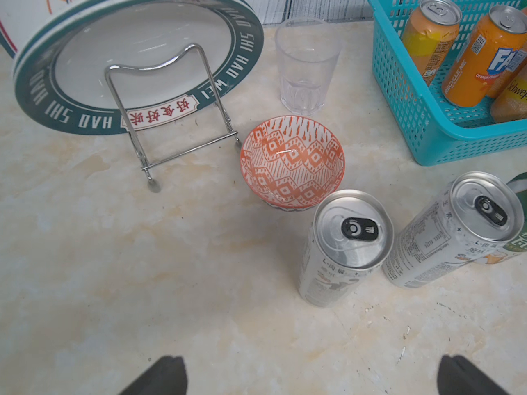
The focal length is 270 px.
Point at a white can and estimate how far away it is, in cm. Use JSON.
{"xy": [473, 217], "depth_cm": 19.3}
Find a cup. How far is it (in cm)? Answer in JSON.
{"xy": [301, 72], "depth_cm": 33.0}
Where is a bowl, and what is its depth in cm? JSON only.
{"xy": [293, 152], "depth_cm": 34.7}
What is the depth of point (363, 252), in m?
0.174
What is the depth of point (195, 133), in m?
0.366
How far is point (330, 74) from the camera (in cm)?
35.1
